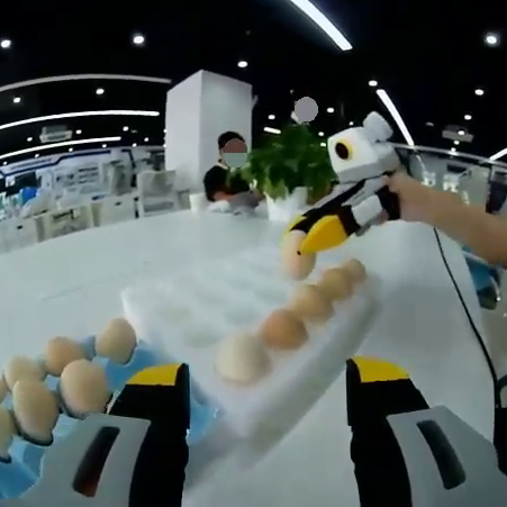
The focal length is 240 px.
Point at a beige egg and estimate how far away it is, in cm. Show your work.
Pixel: (297, 265)
Opposite edges: (298, 231), (298, 280)
Apparent size = 280 − 231 = 49 px
Real size ≈ 5.1 cm
Distance = focal length × real size ÷ apparent size = 240 × 5.1 ÷ 49 = 25.0 cm
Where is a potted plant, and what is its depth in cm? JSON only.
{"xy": [290, 170], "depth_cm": 67.8}
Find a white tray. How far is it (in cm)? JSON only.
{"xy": [184, 313], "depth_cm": 23.6}
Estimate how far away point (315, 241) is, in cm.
22.0
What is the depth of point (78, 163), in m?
4.554
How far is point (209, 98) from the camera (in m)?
2.887
